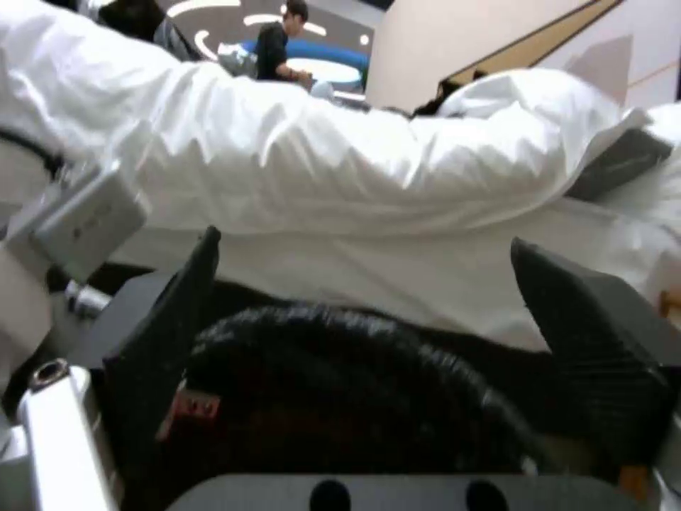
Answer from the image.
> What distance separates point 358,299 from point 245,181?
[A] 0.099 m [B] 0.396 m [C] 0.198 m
C
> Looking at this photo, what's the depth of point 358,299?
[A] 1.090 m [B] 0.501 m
B
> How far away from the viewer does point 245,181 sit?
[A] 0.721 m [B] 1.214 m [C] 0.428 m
C
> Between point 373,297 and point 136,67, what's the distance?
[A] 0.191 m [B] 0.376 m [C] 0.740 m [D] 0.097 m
B
